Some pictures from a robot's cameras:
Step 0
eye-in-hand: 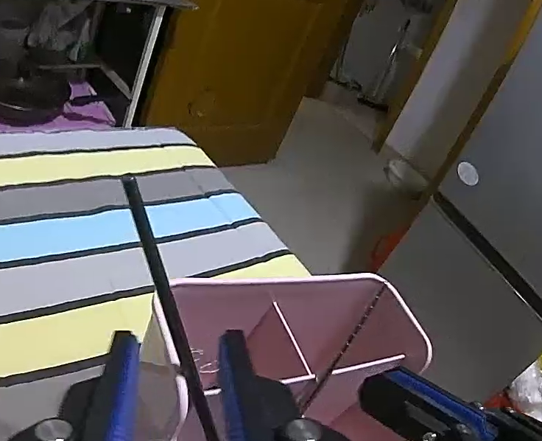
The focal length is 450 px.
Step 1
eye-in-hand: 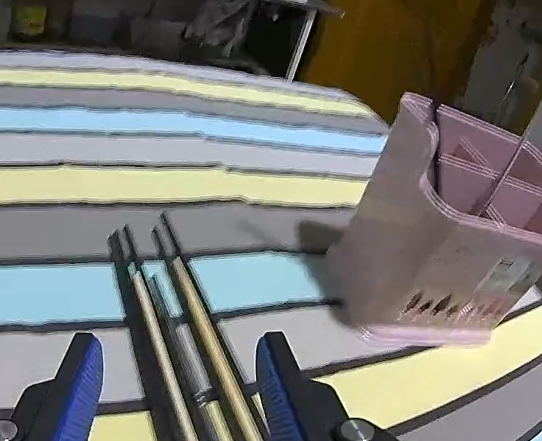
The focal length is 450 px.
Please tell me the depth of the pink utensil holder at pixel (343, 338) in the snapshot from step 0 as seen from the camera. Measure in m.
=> 0.28
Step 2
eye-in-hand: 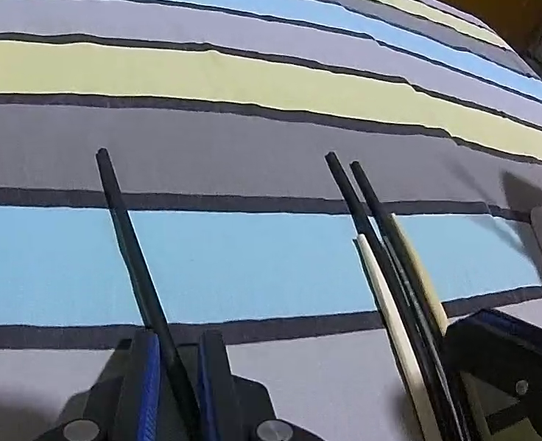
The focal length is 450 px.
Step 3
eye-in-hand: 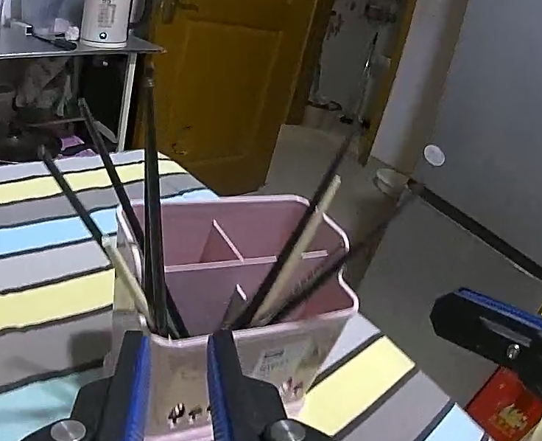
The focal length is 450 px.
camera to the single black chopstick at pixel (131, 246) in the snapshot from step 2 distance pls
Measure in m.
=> 0.14
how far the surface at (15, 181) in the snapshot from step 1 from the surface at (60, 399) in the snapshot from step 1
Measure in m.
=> 0.27
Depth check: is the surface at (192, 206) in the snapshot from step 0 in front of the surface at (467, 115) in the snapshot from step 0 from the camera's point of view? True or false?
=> true
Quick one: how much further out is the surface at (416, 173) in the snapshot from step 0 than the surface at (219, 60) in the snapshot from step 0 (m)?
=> 1.26
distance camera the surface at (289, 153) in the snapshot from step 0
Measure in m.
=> 2.41
